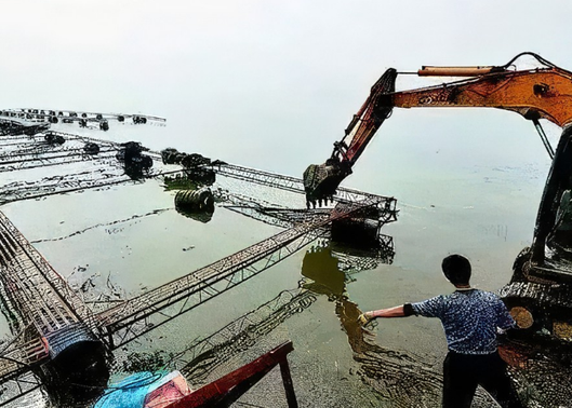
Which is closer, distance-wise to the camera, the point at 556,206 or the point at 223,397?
the point at 223,397

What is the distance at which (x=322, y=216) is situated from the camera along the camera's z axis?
17096mm

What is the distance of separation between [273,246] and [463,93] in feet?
25.0

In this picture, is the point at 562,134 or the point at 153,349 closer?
the point at 562,134

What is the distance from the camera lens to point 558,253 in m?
6.85

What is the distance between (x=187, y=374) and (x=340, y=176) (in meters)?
9.73

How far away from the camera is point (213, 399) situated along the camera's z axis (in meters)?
3.61

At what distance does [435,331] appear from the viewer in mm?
9784

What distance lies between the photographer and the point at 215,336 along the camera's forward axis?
9.50 m

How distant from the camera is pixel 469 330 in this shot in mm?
4118

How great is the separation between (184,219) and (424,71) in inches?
583

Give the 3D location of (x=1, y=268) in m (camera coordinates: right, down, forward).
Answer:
(-8.59, 1.94, 9.59)

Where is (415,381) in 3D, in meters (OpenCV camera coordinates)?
(2.91, 4.01, 7.63)

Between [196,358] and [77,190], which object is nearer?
[196,358]

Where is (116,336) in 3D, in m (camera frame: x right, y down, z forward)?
(-4.78, 3.72, 9.11)

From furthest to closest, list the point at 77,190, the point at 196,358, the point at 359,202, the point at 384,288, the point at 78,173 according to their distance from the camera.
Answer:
the point at 78,173
the point at 77,190
the point at 359,202
the point at 384,288
the point at 196,358

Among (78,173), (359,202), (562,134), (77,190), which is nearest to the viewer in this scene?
(562,134)

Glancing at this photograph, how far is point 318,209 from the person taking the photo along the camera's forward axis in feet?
60.3

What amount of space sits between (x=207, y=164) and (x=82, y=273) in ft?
49.1

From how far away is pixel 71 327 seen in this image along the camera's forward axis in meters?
6.87

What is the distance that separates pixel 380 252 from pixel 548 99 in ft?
30.3

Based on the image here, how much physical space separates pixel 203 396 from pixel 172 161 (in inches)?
1195

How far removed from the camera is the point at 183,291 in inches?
342
